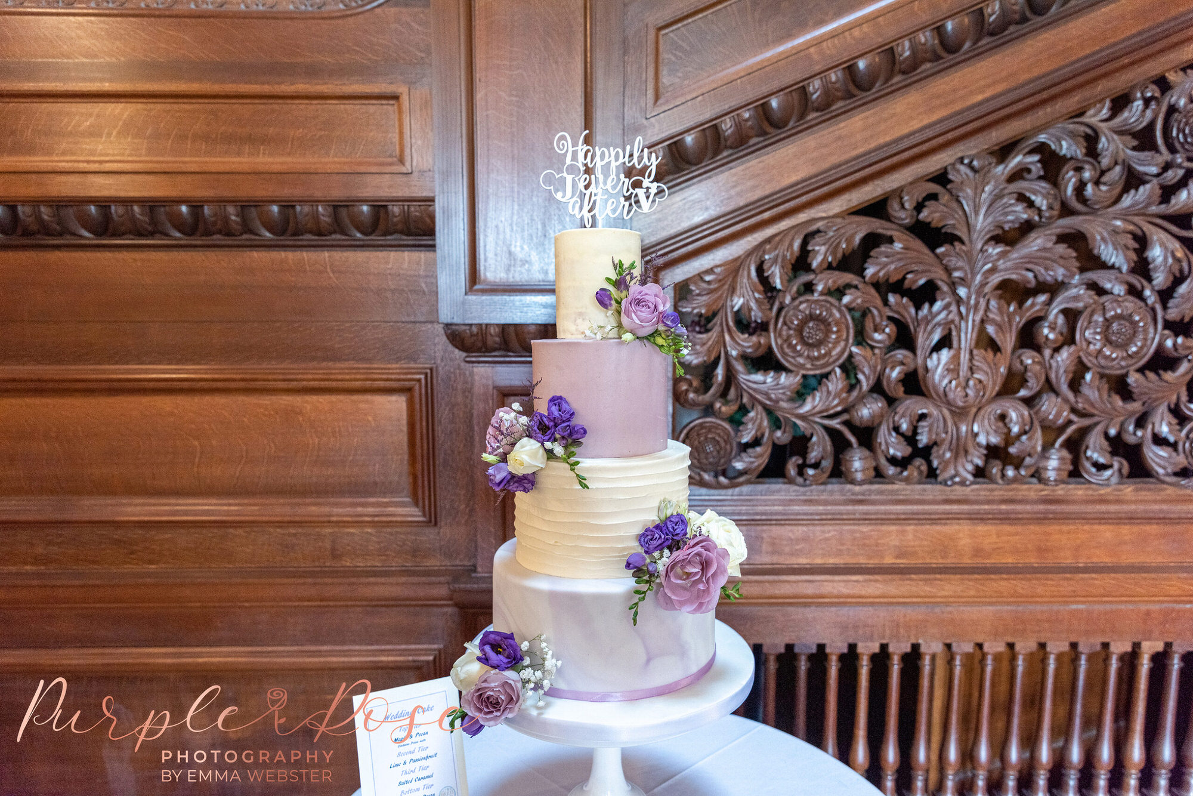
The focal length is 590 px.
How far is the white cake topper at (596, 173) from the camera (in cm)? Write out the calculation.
Edge pixels: (541, 186), (665, 186)
Actual span ≈ 26.3 cm
Span in the image = 665 - 541 = 124 px
Distance from the camera = focal length · actual span / span in the image = 590 · 26.3 / 124 = 125.1 cm
